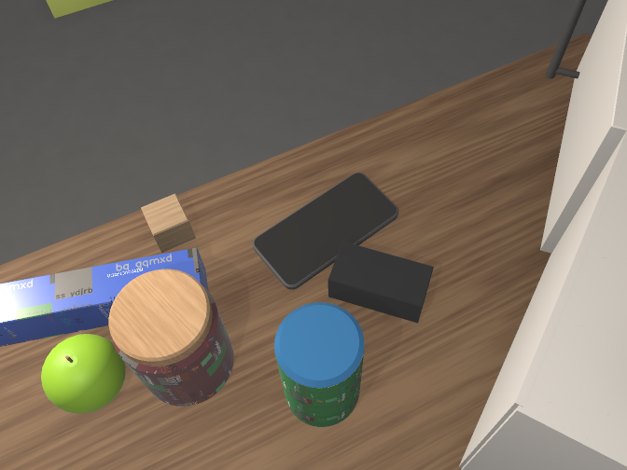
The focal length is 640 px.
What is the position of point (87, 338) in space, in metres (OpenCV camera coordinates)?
(-0.189, 0.087, 0.542)

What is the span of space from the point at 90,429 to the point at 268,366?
0.159m

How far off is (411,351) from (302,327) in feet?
0.514

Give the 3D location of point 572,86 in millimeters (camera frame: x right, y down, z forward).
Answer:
(308, -177, 742)

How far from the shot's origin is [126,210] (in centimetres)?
172.4

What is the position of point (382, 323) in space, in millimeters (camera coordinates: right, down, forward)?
(65, 83, 598)

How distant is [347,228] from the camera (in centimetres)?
64.3

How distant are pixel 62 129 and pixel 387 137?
56.21 inches

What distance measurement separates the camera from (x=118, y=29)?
2.077 m

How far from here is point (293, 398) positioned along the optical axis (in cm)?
50.1

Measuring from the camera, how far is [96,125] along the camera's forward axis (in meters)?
1.876

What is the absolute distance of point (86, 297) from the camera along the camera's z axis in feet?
1.871

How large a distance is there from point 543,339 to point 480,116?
400 mm

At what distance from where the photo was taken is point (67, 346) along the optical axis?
1.755ft

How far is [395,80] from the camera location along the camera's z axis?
193.5 cm

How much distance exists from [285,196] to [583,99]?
1.051 ft

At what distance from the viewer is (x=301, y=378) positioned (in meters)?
0.450
